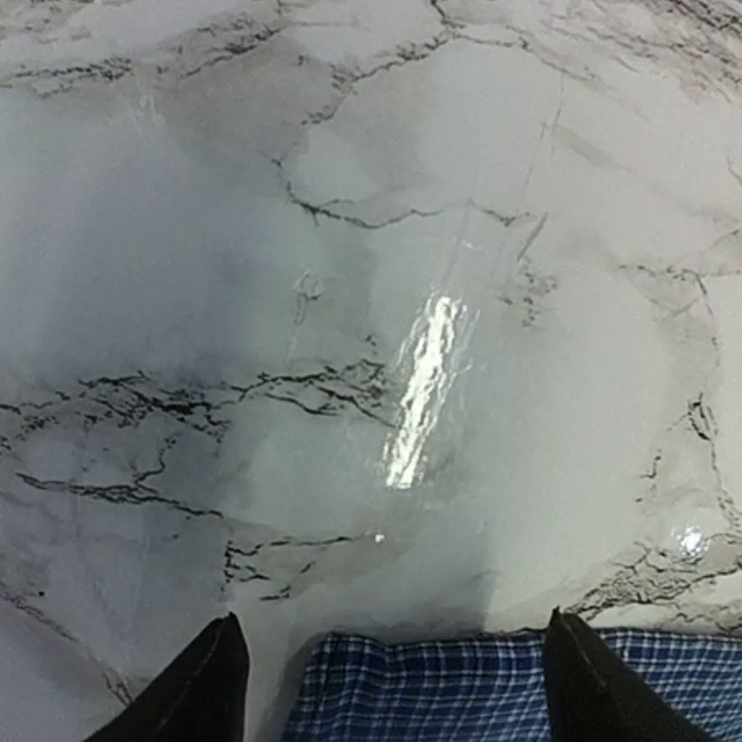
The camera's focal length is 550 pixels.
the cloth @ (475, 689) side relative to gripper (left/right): Right
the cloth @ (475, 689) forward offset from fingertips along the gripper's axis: 0.9 cm
